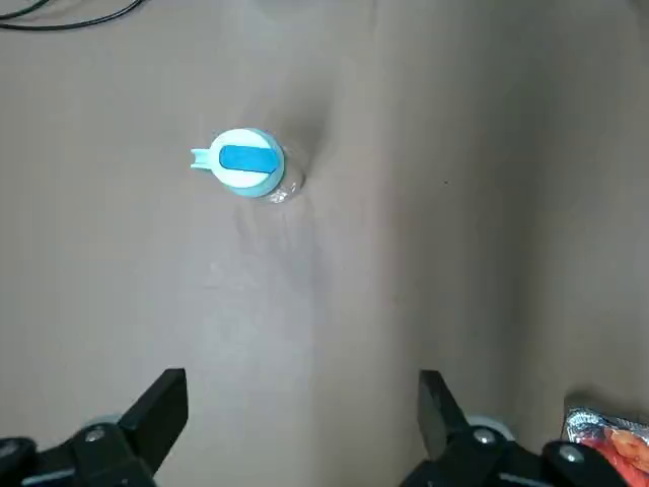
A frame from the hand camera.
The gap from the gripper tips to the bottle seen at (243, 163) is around 24 cm.
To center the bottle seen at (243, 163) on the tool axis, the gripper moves 7 cm to the left and 10 cm up.
